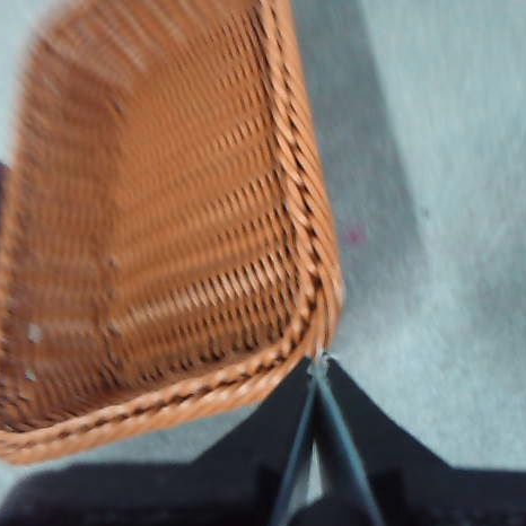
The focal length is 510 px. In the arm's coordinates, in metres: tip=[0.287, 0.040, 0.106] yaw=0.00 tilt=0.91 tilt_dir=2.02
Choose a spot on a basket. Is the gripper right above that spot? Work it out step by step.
Basket: at (167, 277)
Where the gripper would land: (427, 414)
Gap right in the picture: about -0.137 m
Gap up in the picture: about 0.079 m
Picture right, in the arm's axes = (cos(yaw), sin(yaw)) = (cos(0.00), sin(0.00)) = (1.000, 0.000)
Picture up, in the arm's axes = (-sin(yaw), cos(yaw)) = (0.000, 1.000)
Move = gap right * picture right + gap up * picture up = -0.137 * (1.000, 0.000) + 0.079 * (0.000, 1.000) = (-0.137, 0.079) m
Target = tip + move = (0.287, 0.040) + (-0.137, 0.079) = (0.150, 0.119) m
Distance to move = sqrt((-0.137)^2 + 0.079^2) = 0.158 m
Lined up (within 0.02 m)? 0.158 >= 0.02, so no
